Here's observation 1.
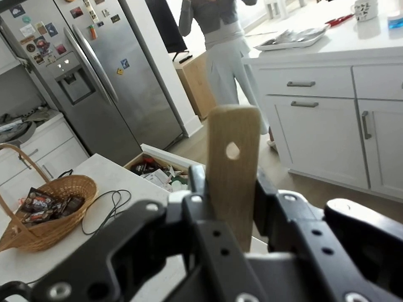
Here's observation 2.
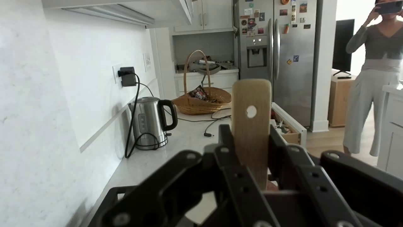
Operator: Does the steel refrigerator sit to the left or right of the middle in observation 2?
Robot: right
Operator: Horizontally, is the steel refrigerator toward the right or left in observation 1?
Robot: left
